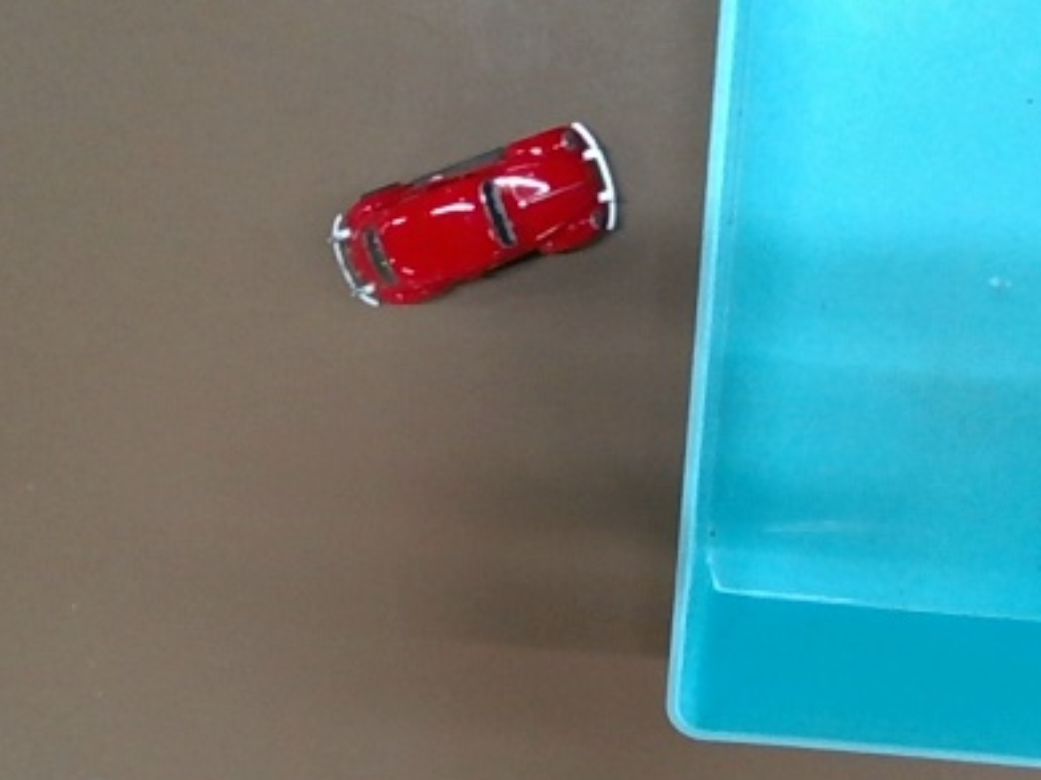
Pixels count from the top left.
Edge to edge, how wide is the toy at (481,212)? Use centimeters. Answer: The toy at (481,212): about 4.0 centimeters.
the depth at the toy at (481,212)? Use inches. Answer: Close to 15.7 inches.
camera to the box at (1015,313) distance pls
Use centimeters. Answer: 42.0 centimeters from the camera.
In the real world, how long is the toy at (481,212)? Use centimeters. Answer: Probably 11.5 centimeters.
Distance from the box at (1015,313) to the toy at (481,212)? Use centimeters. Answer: About 21.9 centimeters, straight-line.
